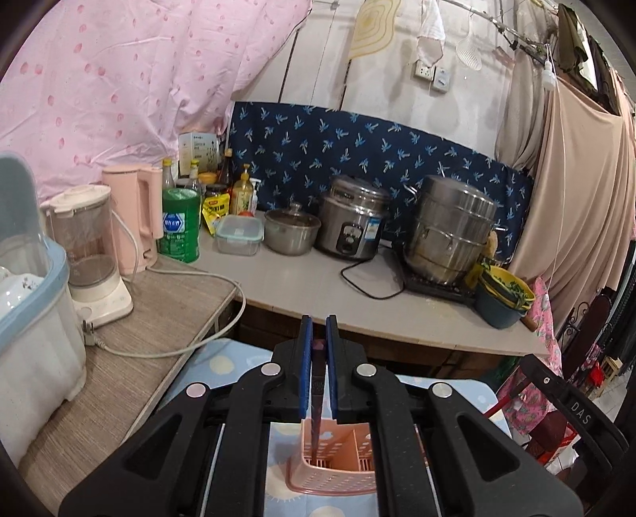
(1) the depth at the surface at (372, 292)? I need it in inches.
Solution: 27.2 in.
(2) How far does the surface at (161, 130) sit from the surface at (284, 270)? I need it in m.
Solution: 0.603 m.
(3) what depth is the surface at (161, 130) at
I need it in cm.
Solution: 57.4 cm.
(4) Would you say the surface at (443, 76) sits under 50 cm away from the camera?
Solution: No.
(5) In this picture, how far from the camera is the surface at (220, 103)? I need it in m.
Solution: 0.774 m.
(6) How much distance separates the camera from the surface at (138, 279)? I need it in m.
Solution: 0.445 m.
